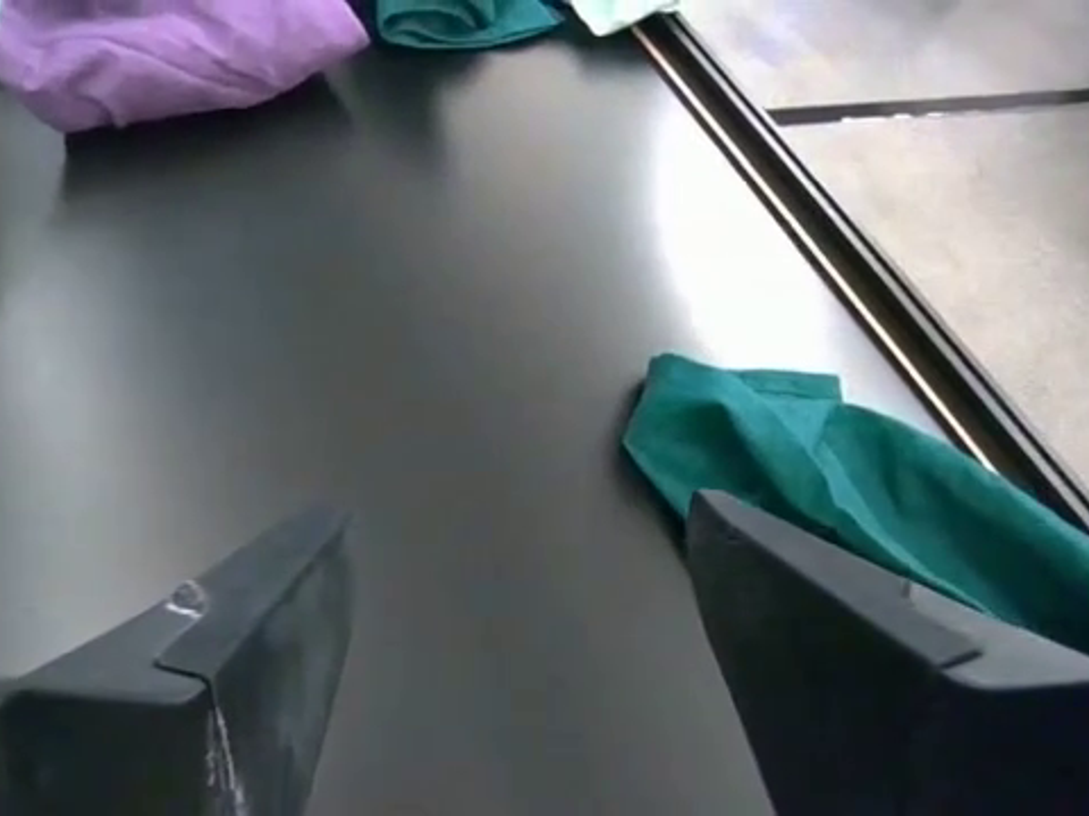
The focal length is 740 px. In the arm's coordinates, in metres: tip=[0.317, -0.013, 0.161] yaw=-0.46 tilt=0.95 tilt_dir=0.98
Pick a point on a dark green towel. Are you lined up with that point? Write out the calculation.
Dark green towel: at (883, 490)
Going straight down, the gripper lands at: (415, 735)
Gap right in the image ≈ 0.211 m
Gap up in the image ≈ 0.111 m
Image right, in the arm's axes = (cos(yaw), sin(yaw)) = (cos(-0.46), sin(-0.46)) = (0.896, -0.444)
Image up, in the arm's axes = (-sin(yaw), cos(yaw)) = (0.444, 0.896)
Move = gap right × image right + gap up × image up = 0.211 × (0.896, -0.444) + 0.111 × (0.444, 0.896) = (0.238, 0.006) m
Goal = tip + move = (0.317, -0.013) + (0.238, 0.006) = (0.555, -0.007) m
Distance to move = √(0.238² + 0.006²) = 0.238 m
Lined up (within 0.02 m)? 0.238 ≥ 0.02, so no
